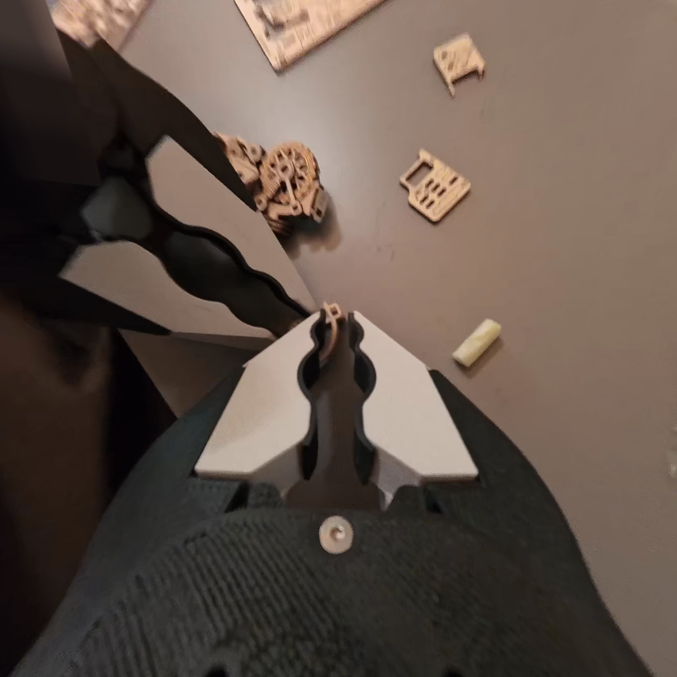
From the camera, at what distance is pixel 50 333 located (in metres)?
0.19

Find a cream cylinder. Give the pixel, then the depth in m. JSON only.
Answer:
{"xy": [476, 340], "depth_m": 0.139}

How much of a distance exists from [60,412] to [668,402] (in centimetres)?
31.0

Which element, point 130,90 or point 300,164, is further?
point 300,164

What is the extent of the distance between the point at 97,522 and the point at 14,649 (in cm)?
5.1

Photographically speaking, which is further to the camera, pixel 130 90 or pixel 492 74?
pixel 492 74

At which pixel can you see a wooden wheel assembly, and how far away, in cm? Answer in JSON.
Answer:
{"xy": [285, 183], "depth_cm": 16.1}

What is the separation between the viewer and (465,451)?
6.8cm

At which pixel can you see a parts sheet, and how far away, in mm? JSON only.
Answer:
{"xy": [304, 25], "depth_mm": 197}

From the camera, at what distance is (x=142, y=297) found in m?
0.12

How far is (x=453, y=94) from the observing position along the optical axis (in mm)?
169

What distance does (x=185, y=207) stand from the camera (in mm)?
116

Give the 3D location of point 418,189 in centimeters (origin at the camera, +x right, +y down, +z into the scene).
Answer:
(4.6, -8.5, 16.3)

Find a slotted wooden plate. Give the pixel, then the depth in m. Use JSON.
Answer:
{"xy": [434, 192], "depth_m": 0.161}

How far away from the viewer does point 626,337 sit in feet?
0.44

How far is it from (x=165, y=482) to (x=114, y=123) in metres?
0.12

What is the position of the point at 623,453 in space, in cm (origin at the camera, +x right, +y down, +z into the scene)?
(12.8, 5.2, 12.7)

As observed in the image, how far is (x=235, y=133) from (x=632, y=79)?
0.764 feet

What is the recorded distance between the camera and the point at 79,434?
16.3cm

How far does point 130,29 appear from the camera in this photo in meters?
0.24
